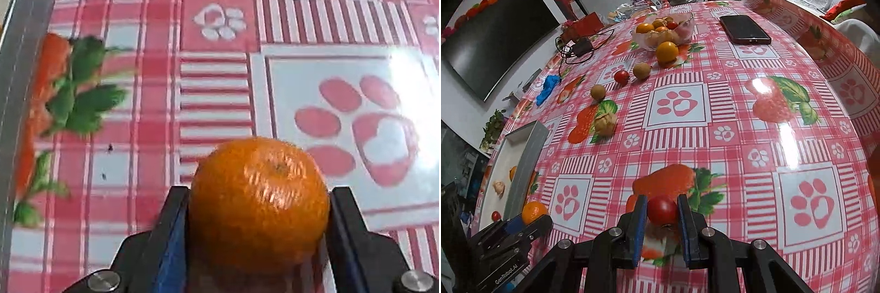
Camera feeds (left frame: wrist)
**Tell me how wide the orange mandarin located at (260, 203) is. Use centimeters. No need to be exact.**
4 cm or so.

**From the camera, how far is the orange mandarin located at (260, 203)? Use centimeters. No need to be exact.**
Looks like 10 cm.

